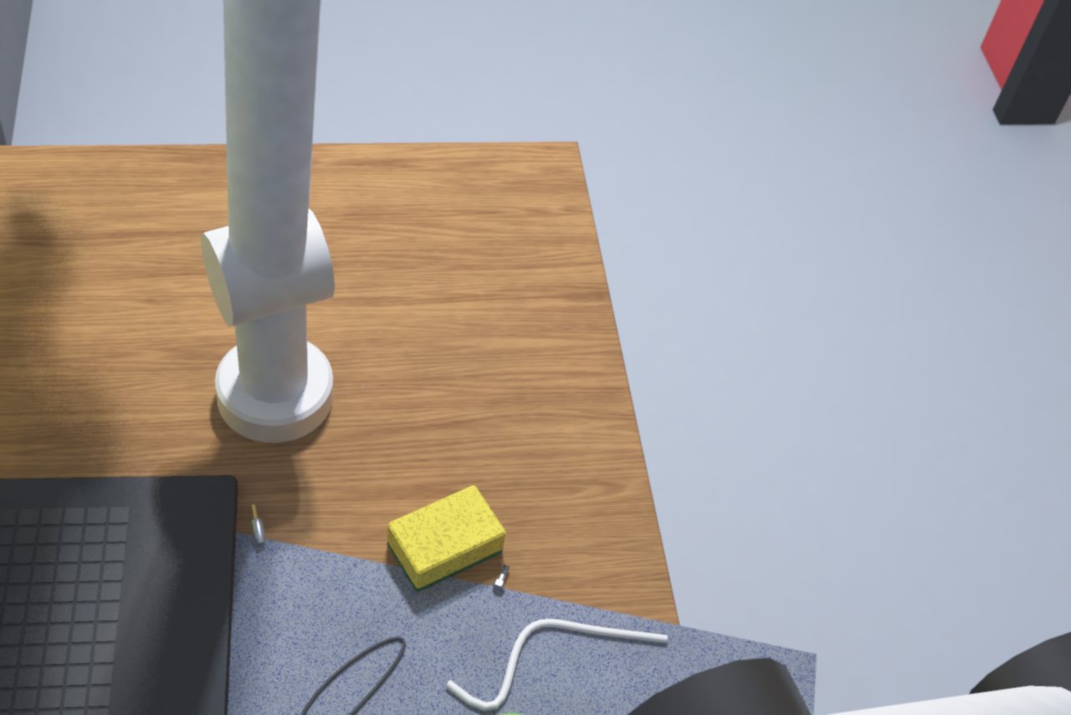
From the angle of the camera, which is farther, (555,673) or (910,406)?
(910,406)

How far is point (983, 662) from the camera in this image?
1936 mm

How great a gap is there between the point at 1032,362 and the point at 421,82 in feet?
3.867

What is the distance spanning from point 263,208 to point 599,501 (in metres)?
0.433

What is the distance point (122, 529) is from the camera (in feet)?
3.996

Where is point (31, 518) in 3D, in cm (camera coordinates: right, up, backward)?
(-43.8, -14.0, -121.5)

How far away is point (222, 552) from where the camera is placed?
1.215m

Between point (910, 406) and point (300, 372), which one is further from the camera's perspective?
point (910, 406)

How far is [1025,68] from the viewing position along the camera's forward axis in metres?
2.564

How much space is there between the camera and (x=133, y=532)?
47.96 inches

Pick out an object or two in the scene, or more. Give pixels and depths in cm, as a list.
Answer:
- sponge (445, 538): 122.2 cm
- bolt (500, 580): 123.1 cm

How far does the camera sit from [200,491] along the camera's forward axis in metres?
1.251

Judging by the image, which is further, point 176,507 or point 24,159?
point 24,159

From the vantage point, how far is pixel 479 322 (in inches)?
56.14

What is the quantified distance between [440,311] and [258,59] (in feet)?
1.725

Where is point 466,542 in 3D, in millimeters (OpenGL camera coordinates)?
(-60, -161, -1222)

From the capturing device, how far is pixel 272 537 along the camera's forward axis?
48.99 inches

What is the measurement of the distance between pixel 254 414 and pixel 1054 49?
6.015 feet
